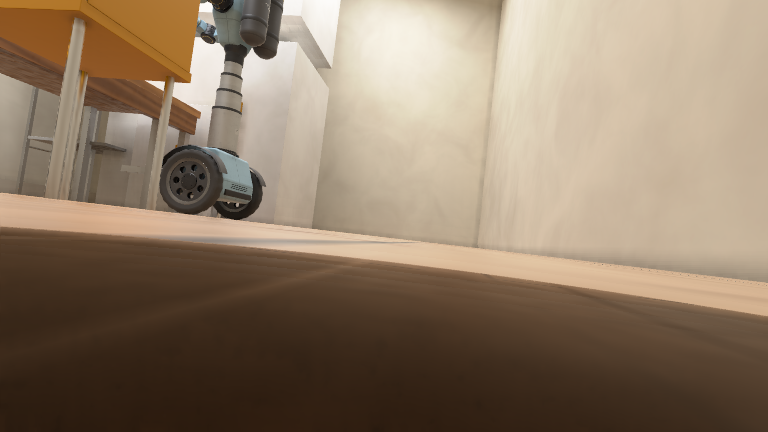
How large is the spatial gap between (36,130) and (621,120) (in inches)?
174.62

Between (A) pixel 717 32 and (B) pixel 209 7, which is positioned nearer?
(A) pixel 717 32

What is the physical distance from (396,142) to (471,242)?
1.278 meters

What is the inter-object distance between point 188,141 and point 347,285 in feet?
8.947

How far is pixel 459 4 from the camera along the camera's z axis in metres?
4.000

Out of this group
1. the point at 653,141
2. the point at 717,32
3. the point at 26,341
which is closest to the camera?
the point at 26,341

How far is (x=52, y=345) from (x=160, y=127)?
1.366 m

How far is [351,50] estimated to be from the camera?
4117 mm

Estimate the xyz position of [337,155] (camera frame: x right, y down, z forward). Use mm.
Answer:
(-492, -640, 4056)

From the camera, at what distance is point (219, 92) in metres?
2.181

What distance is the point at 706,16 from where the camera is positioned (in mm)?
673

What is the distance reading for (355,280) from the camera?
0.424 meters

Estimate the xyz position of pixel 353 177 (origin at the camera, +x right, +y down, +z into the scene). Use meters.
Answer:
(-0.320, -0.403, 4.017)

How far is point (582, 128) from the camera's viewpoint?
122.6 centimetres

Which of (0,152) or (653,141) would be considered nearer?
(653,141)

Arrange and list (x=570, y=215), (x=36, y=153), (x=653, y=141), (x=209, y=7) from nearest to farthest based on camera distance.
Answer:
(x=653, y=141), (x=570, y=215), (x=209, y=7), (x=36, y=153)

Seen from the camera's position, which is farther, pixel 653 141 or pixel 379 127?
pixel 379 127

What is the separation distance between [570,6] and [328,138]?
9.501 ft

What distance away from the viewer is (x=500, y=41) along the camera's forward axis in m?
3.729

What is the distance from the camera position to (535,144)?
1.835m

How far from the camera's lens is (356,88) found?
13.386ft

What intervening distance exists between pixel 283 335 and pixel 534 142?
1.897 meters

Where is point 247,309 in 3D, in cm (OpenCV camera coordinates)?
(-8.0, 5.5, 22.4)
